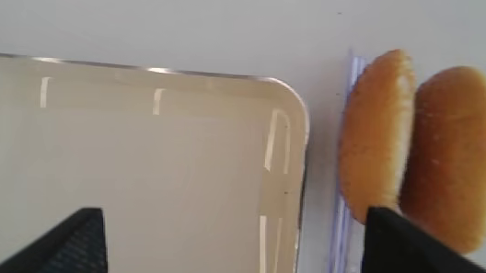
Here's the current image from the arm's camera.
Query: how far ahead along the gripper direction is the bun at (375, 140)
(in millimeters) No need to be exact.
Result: 79
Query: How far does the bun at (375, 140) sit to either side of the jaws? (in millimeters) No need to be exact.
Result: right 62
